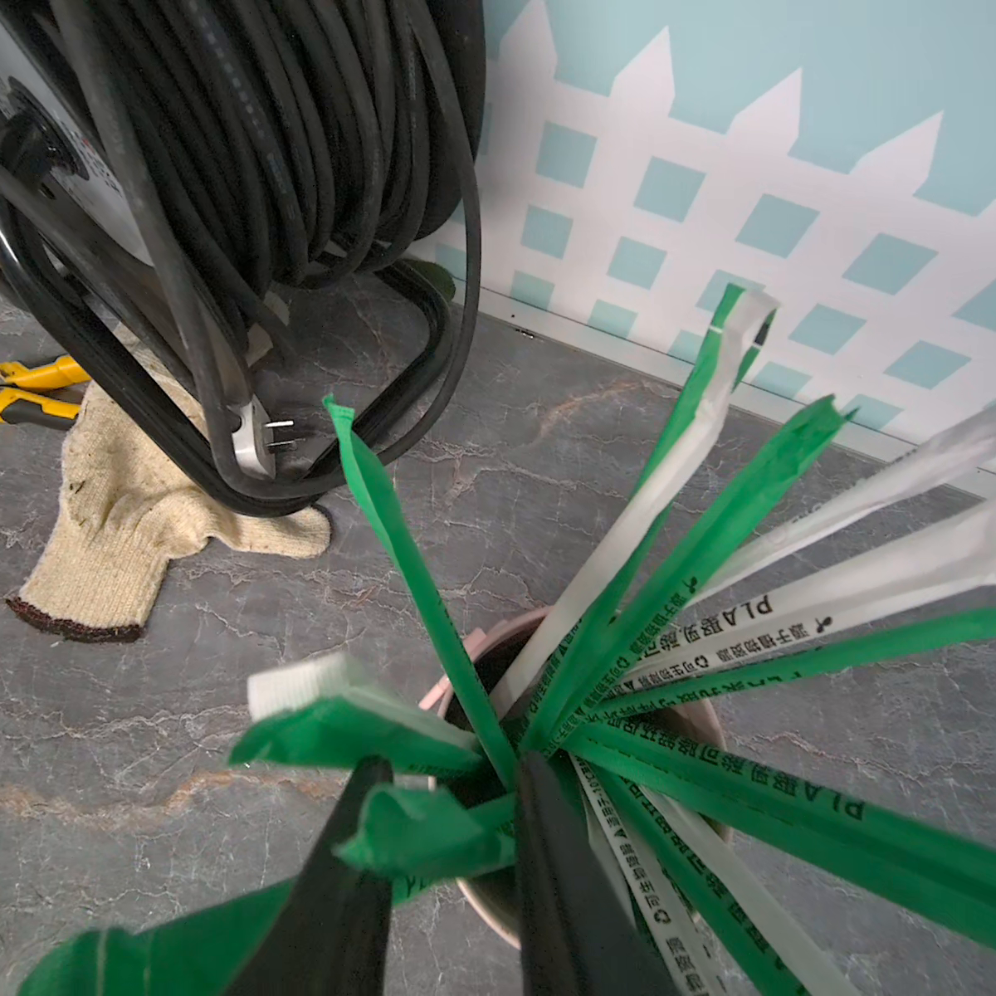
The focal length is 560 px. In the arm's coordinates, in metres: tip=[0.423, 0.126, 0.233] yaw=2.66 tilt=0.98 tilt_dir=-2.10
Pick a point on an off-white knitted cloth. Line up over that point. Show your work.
Off-white knitted cloth: at (139, 516)
Going straight down, the gripper lands at: (431, 812)
Gap right in the image ≈ -0.187 m
Gap up in the image ≈ 0.150 m
Image right, in the arm's axes = (cos(yaw), sin(yaw)) = (cos(2.66), sin(2.66)) = (-0.886, 0.463)
Image up, in the arm's axes = (-sin(yaw), cos(yaw)) = (-0.463, -0.886)
Move = gap right × image right + gap up × image up = -0.187 × (-0.886, 0.463) + 0.150 × (-0.463, -0.886) = (0.096, -0.219) m
Goal = tip + move = (0.423, 0.126) + (0.096, -0.219) = (0.519, -0.093) m
Length of the move = √(0.096² + (-0.219)²) = 0.239 m
Already lined up (within 0.02 m)? 0.239 ≥ 0.02, so no
